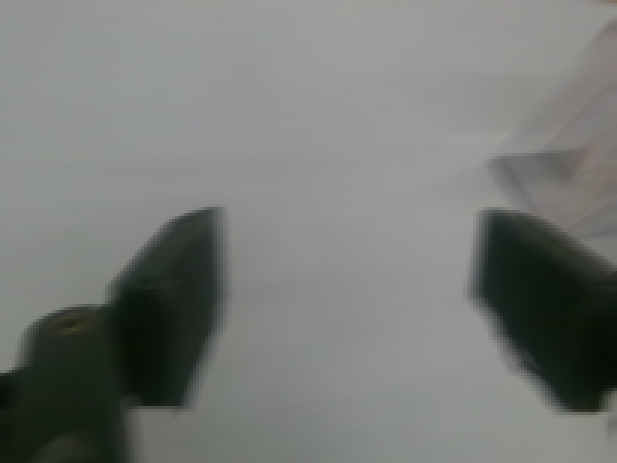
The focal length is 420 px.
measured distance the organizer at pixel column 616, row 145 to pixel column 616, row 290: 6 inches.
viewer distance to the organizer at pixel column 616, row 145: 7 inches.
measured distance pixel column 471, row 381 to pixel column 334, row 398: 2 inches.
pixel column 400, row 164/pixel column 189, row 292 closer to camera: Pixel column 189, row 292.
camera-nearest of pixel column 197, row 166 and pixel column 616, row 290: Pixel column 616, row 290.
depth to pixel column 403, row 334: 7 inches.
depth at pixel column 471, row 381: 6 inches.
